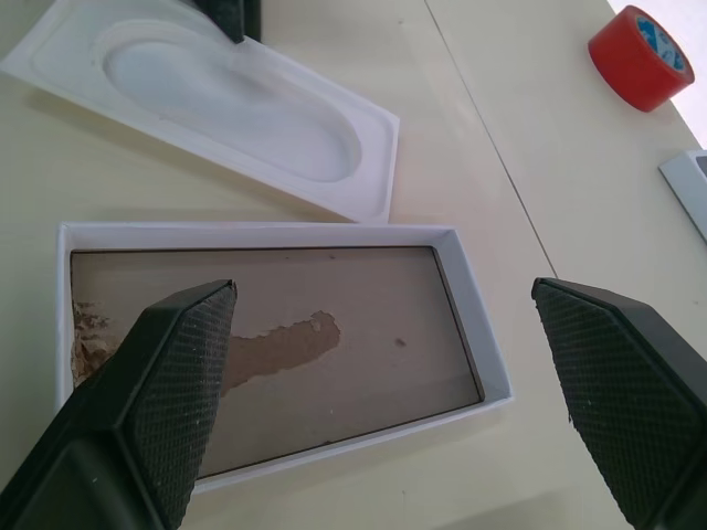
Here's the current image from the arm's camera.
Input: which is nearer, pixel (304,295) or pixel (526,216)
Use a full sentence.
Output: For pixel (304,295) versus pixel (526,216), closer to the camera is pixel (304,295).
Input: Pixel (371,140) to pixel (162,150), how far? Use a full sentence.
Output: Going straight from pixel (371,140) to pixel (162,150) covers 4.8 inches.
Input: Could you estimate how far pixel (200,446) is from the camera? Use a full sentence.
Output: The distance between the lens and pixel (200,446) is 3.0 inches.
